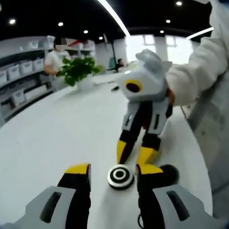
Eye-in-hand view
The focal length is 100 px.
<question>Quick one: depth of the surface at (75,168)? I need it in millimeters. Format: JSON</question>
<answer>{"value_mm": 90}</answer>
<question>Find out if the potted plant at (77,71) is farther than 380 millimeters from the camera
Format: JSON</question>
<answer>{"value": true}</answer>
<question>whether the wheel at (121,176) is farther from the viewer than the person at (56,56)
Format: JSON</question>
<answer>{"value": false}</answer>
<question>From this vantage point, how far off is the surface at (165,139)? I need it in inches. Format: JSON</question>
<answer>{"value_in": 8.3}</answer>
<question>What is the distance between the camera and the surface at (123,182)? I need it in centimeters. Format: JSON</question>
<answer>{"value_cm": 12.4}</answer>
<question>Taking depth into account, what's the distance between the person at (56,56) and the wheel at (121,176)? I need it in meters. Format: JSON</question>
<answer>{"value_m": 1.679}</answer>
